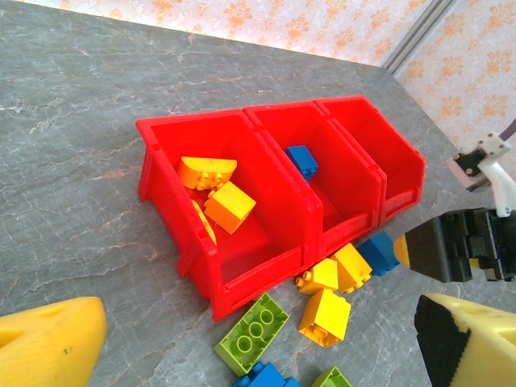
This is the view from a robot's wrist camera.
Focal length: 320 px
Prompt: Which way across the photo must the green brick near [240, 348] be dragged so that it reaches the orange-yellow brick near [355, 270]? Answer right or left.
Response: right

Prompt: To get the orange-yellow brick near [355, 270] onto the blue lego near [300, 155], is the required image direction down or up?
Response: up

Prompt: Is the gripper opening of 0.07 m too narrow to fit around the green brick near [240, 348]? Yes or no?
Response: no

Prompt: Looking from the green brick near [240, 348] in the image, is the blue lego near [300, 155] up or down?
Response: up

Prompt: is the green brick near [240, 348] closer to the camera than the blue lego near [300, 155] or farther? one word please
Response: closer

